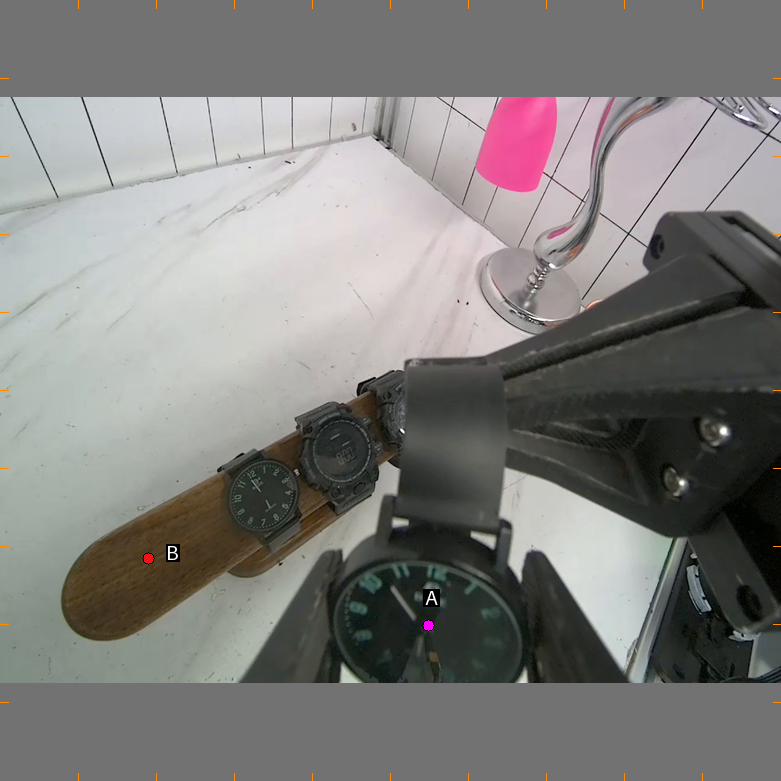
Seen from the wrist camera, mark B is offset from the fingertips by 14.2 cm left.
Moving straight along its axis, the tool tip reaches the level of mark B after 7.3 cm.
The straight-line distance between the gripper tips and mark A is 1.9 cm.
